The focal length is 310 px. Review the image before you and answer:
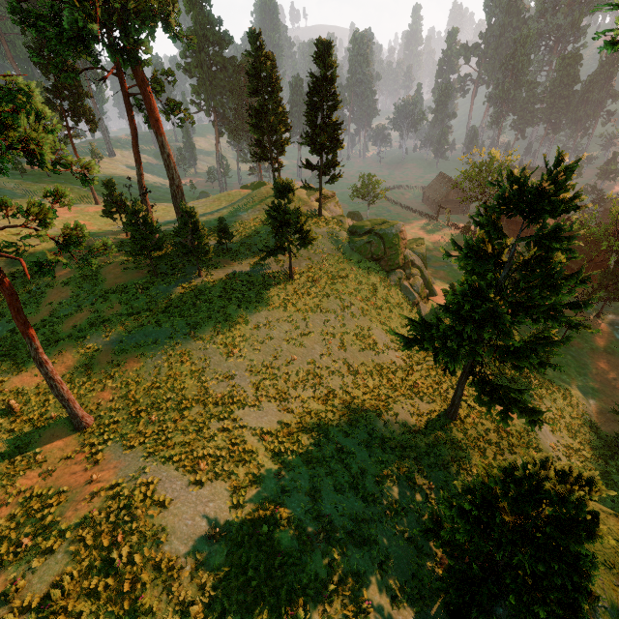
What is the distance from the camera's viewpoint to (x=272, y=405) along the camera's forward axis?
19.0m

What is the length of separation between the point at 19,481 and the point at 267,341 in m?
14.5

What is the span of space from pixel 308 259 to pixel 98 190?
5481 centimetres

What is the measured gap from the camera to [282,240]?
981 inches

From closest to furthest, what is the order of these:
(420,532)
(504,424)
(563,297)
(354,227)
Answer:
1. (420,532)
2. (563,297)
3. (504,424)
4. (354,227)

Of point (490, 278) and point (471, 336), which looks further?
point (471, 336)

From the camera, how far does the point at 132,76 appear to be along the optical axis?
25688mm

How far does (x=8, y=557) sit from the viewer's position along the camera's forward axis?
33.3ft

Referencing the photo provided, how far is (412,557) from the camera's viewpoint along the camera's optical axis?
41.7ft

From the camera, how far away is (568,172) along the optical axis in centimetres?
1296

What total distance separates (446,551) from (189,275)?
2481 cm

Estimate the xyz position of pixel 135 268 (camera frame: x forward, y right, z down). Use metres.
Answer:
(26.92, -15.10, -3.58)

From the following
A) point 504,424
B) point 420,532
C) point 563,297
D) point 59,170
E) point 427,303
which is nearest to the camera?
point 59,170

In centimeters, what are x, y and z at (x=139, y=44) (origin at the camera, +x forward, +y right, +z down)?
(1948, -1069, -1671)

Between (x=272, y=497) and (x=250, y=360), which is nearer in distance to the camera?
(x=272, y=497)

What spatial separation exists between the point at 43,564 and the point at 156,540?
335 cm

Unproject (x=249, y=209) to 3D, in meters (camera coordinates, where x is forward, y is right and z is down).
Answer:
(39.66, -7.75, -12.83)

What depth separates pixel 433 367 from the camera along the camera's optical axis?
91.0 feet

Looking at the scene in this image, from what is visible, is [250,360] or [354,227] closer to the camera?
[250,360]

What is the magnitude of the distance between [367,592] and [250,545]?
14.5 ft

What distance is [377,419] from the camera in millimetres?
19750

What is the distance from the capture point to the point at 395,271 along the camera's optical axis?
3450 centimetres

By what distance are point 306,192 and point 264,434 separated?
36.4 m
